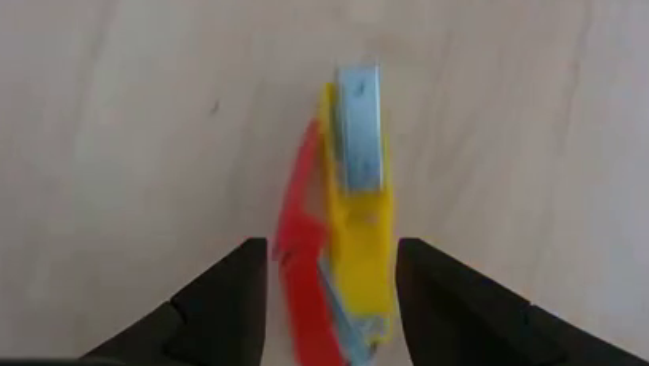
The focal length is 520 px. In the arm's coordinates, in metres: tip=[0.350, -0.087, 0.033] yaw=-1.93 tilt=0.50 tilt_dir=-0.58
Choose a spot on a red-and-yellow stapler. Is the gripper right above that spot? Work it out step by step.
Red-and-yellow stapler: pixel (345, 233)
Where the gripper would land: (305, 257)
Offset right in the picture ≈ 0.011 m
Offset up in the picture ≈ 0.006 m
Picture right, in the arm's axes = (cos(yaw), sin(yaw)) = (cos(-1.93), sin(-1.93)) = (-0.352, -0.936)
Picture up, in the arm's axes = (-sin(yaw), cos(yaw)) = (0.936, -0.352)
Move = offset right * picture right + offset up * picture up = 0.011 * (-0.352, -0.936) + 0.006 * (0.936, -0.352) = (0.002, -0.012) m
Goal = tip + move = (0.350, -0.087) + (0.002, -0.012) = (0.352, -0.099) m
Distance to move = sqrt(0.002^2 + (-0.012)^2) = 0.012 m
Lined up (within 0.02 m)? 0.012 < 0.02, so yes
